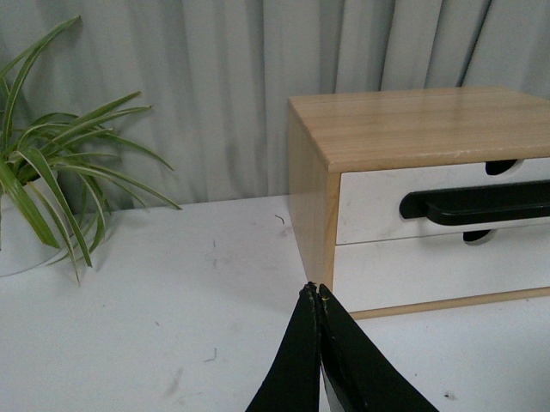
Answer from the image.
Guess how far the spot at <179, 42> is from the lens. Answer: roughly 20 inches
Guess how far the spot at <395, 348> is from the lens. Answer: roughly 15 inches
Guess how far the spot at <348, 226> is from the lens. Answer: roughly 13 inches
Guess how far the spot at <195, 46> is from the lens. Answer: roughly 20 inches
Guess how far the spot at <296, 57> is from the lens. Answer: roughly 21 inches
